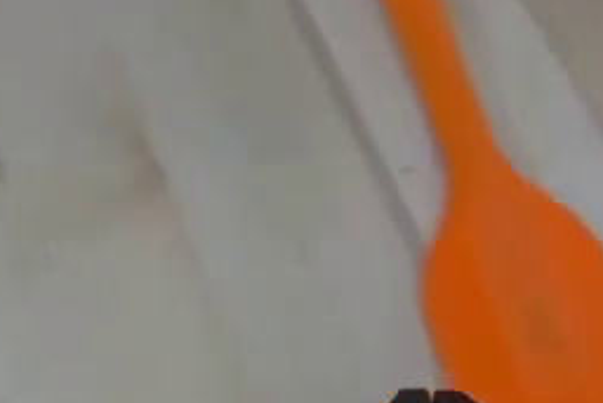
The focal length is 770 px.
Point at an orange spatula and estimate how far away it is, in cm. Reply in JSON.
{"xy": [535, 326], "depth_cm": 14.9}
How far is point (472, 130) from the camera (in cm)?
16.1
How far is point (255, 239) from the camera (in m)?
0.157
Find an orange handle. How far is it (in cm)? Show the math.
Position in the image: (420, 12)
Edges: (391, 22), (445, 3)
Apparent span = √((445 − 391)² + (22 − 3)²) = 57 px
True span ≈ 1.3 cm
Distance = focal length × true span / apparent span = 770 × 1.3 / 57 = 17.6 cm
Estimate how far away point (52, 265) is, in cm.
15.8
